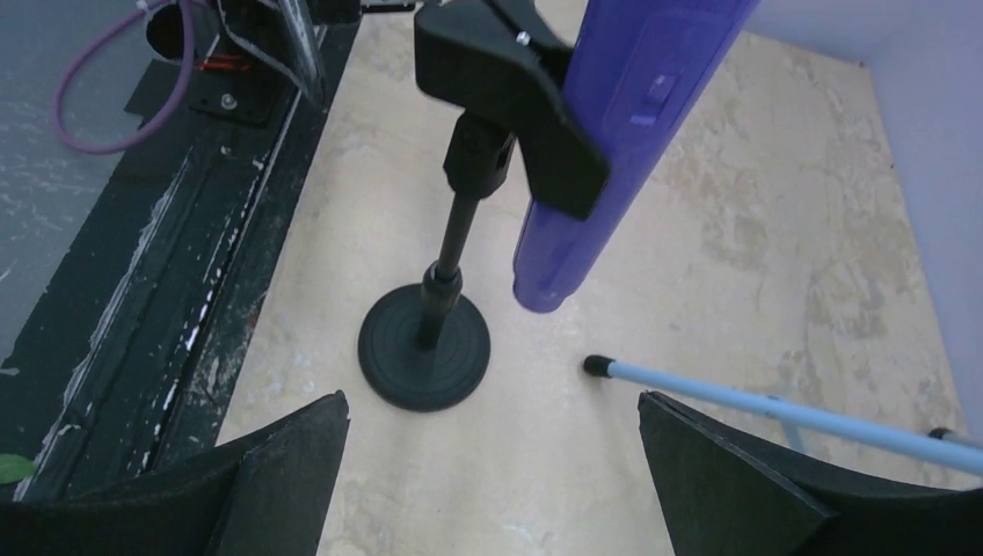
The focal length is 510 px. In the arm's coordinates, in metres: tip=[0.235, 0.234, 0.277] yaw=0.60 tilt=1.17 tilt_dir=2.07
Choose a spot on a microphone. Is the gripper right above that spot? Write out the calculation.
Microphone: at (613, 151)
Going straight down, the gripper lands at: (418, 472)
Offset right in the image ~ 0.021 m
Offset up in the image ~ 0.058 m
Image right, in the arm's axes = (cos(yaw), sin(yaw)) = (cos(0.60), sin(0.60)) = (0.825, 0.565)
Image up, in the arm's axes = (-sin(yaw), cos(yaw)) = (-0.565, 0.825)
Move = offset right * image right + offset up * image up = 0.021 * (0.825, 0.565) + 0.058 * (-0.565, 0.825) = (-0.015, 0.060) m
Target = tip + move = (0.235, 0.234) + (-0.015, 0.060) = (0.220, 0.294) m
Distance to move = sqrt((-0.015)**2 + 0.060**2) = 0.062 m
Lined up (within 0.02 m)? 0.062 >= 0.02, so no
